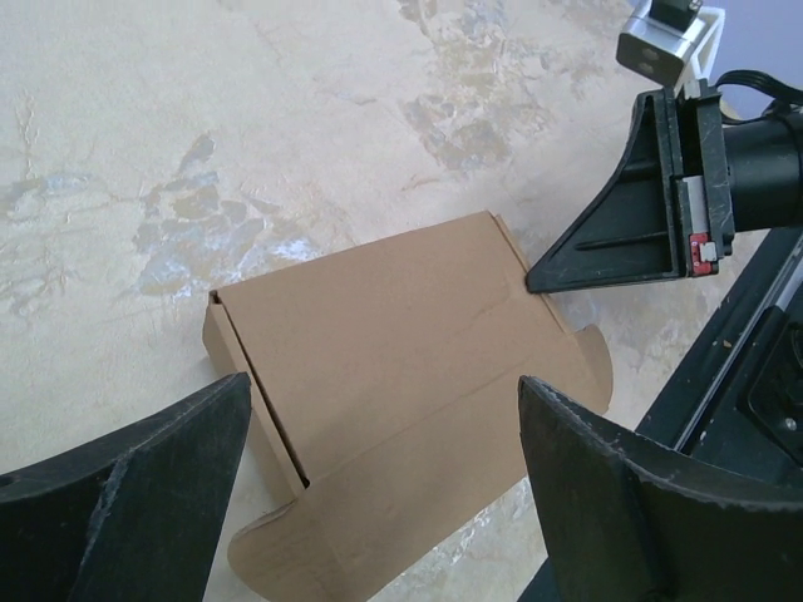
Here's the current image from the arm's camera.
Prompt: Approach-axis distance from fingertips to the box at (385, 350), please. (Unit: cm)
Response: 5.8 centimetres

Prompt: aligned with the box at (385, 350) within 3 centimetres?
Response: no

